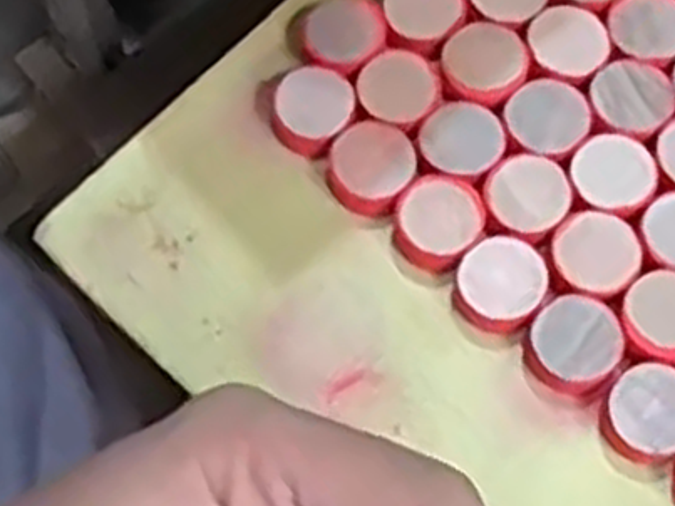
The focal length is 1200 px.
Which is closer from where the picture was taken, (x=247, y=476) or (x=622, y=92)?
(x=247, y=476)

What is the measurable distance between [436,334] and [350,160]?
0.050 metres

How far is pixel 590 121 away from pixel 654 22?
3.5 centimetres

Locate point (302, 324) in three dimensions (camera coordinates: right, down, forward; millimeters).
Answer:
(-9, 18, 306)

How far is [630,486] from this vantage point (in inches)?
11.23

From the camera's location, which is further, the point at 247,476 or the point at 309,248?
the point at 309,248

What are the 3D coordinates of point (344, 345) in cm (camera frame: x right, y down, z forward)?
(0.2, 2.3, 30.2)

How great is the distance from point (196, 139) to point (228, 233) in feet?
0.094

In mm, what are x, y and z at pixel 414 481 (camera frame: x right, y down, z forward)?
(13, 40, 209)

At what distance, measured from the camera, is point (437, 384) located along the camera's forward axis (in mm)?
296

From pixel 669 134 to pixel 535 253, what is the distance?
0.161 ft

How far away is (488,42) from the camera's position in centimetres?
32.3

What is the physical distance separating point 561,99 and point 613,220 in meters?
0.036

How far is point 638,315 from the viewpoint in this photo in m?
0.290

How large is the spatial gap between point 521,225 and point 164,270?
93 millimetres

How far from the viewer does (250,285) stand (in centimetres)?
31.1

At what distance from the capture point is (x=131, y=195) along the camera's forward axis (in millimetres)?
321

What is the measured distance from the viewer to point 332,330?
0.999 ft

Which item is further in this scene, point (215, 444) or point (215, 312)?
point (215, 312)

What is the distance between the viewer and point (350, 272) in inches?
12.17

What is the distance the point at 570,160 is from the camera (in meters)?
0.308
